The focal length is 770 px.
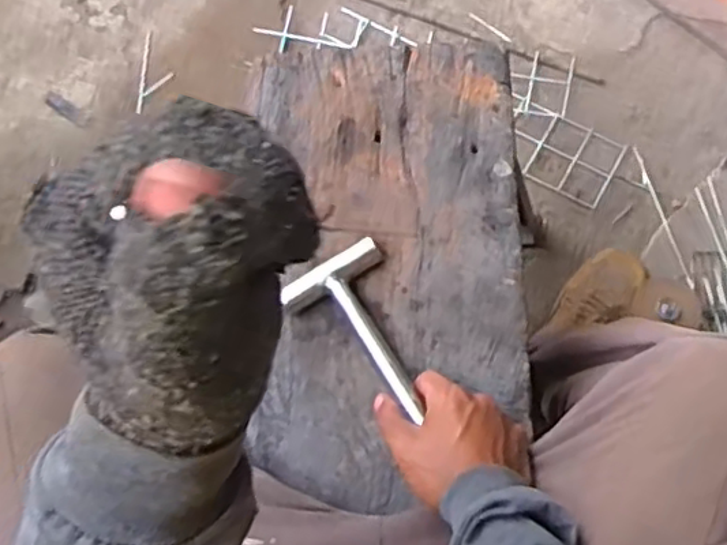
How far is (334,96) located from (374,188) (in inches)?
4.08

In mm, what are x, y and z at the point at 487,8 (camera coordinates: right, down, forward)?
(200, -419, 1173)

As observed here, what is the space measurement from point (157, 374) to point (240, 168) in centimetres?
5.5

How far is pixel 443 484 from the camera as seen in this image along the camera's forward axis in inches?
21.69

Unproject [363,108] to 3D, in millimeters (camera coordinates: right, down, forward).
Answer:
(4, -157, 727)

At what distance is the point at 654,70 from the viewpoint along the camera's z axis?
110.3 cm

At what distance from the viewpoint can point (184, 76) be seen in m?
1.221

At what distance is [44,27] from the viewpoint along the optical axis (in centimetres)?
128.3

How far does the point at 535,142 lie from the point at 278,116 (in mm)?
499

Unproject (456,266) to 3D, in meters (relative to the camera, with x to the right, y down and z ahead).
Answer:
(0.085, -0.007, 0.672)

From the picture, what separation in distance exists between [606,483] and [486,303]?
182mm

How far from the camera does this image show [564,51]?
1.127 m

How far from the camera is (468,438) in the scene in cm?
56.2

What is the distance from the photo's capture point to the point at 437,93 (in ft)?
2.354

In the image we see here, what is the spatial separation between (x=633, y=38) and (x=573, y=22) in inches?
3.79

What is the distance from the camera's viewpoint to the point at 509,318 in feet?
2.138

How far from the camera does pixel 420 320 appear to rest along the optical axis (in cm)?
66.6
